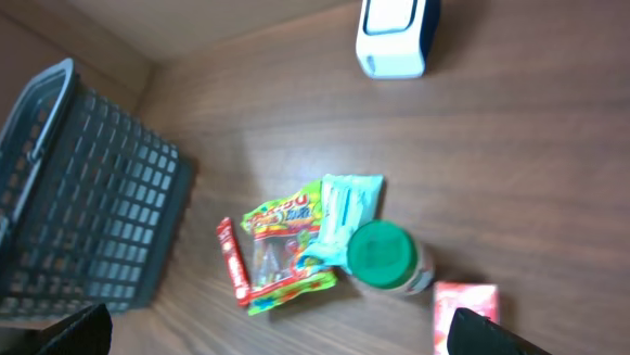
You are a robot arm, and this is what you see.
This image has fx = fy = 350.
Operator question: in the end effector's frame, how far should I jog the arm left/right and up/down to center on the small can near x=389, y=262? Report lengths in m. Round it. 0.10 to the right and 0.13 down
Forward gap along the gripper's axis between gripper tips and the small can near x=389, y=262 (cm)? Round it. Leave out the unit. 21
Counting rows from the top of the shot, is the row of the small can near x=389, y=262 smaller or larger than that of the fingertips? smaller
